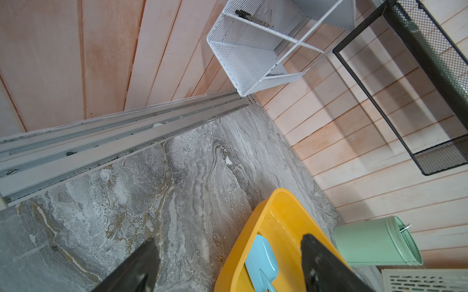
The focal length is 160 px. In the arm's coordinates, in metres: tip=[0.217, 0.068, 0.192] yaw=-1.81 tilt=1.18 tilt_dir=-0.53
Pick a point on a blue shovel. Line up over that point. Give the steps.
Blue shovel: pixel (260, 260)
Spot straight below the gripper: (150, 260)
Offset right in the image ≈ 0.166 m
Offset up in the image ≈ 0.001 m
Image right, in the arm's axes = (cos(yaw), sin(yaw)) = (cos(-1.81), sin(-1.81)) = (-0.237, -0.972)
Image up, in the arm's axes = (-sin(yaw), cos(yaw)) = (0.972, -0.237)
Move = offset right · image right + offset up · image up = 0.166 · (-0.237, -0.972) + 0.001 · (0.972, -0.237) = (-0.038, -0.162) m
Goal = tip + move = (0.217, 0.068) + (-0.038, -0.162) = (0.179, -0.094) m
Distance to move = √((-0.038)² + (-0.162)²) = 0.166 m
Lined up already (within 0.02 m)? 0.166 ≥ 0.02, so no
